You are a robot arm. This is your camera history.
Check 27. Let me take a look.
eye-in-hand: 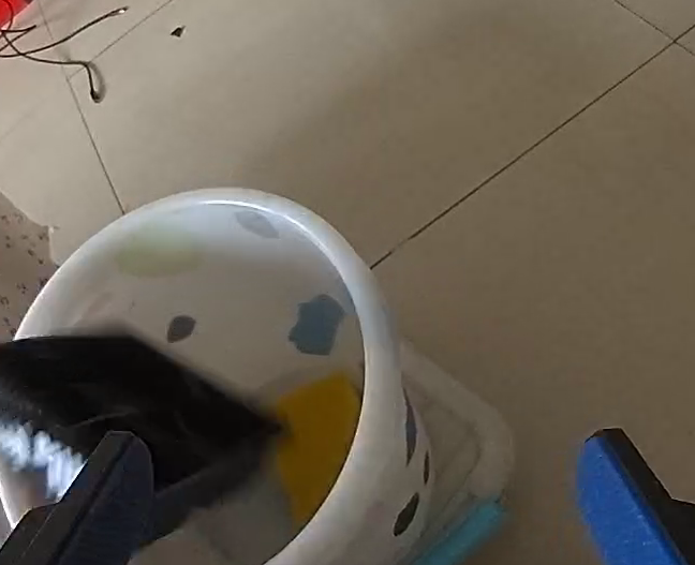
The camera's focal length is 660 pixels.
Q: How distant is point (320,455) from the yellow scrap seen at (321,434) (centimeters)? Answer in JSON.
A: {"value_cm": 1.2}
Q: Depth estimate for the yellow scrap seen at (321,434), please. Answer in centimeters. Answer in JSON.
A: {"value_cm": 36.1}
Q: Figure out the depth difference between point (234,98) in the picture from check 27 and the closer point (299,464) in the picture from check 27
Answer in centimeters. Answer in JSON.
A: {"value_cm": 41.3}
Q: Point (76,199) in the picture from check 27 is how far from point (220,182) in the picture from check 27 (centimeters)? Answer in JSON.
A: {"value_cm": 21.6}
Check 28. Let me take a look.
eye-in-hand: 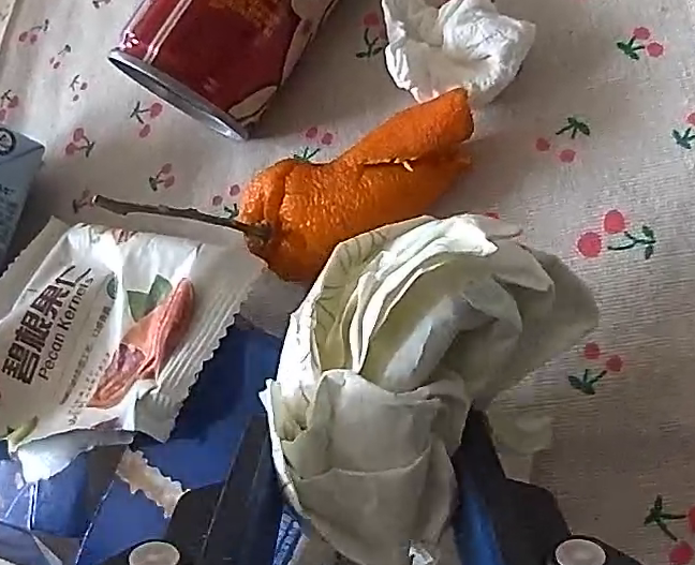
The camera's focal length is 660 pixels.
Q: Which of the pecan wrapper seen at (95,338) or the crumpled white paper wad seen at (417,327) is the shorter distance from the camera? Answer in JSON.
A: {"value": "crumpled white paper wad"}
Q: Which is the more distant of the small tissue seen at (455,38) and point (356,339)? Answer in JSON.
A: {"value": "small tissue seen at (455,38)"}
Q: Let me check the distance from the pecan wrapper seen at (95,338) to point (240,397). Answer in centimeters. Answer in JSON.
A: {"value_cm": 5.3}
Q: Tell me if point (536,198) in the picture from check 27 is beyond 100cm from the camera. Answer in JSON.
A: {"value": false}
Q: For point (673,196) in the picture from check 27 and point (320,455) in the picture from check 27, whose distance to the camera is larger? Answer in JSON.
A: {"value": "point (673,196) in the picture from check 27"}
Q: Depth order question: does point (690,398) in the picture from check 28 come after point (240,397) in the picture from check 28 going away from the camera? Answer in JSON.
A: {"value": false}
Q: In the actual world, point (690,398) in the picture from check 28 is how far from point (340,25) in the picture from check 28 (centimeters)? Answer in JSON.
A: {"value_cm": 15.2}
